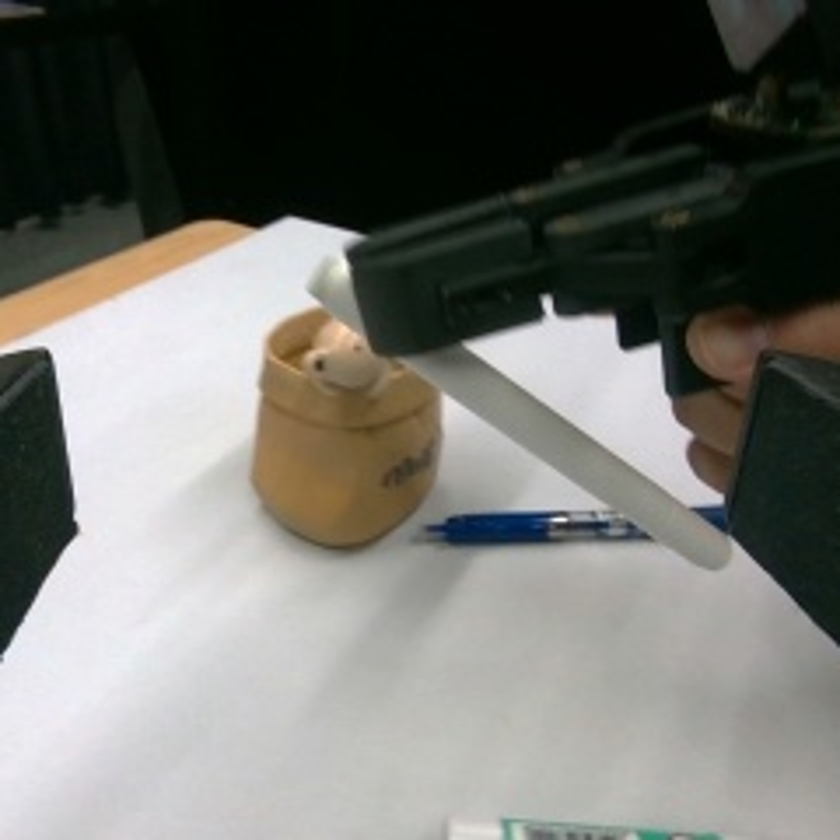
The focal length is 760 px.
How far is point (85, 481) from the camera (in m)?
0.35
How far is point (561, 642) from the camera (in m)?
0.28
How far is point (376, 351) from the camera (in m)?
0.17
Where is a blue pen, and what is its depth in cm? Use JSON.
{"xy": [519, 526], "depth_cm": 31.6}
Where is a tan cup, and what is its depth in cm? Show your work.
Location: (348, 442)
Endpoints: (256, 421), (437, 437)
Size in pixels = √((437 - 256)² + (437 - 421)²) = 182 px
Actual size ≈ 7.4 cm
Depth = focal length · actual size / size in pixels = 760 · 7.4 / 182 = 30.9 cm
